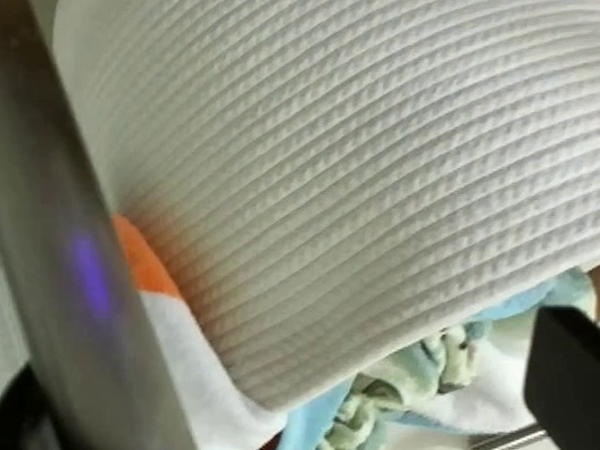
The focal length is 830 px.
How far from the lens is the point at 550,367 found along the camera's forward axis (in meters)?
0.161

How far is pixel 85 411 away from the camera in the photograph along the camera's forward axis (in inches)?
4.50

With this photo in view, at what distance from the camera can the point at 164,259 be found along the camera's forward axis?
0.459 meters

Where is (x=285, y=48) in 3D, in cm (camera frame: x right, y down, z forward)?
(-0.8, -8.6, 41.7)

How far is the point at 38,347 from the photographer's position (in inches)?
4.65

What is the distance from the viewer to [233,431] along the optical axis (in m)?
0.436

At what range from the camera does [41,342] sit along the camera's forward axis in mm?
118

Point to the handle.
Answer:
(34,164)

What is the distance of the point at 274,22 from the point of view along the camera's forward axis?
0.416 m

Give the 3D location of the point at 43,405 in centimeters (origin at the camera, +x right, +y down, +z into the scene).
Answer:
(-3.7, 2.7, 11.8)

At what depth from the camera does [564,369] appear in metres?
0.156
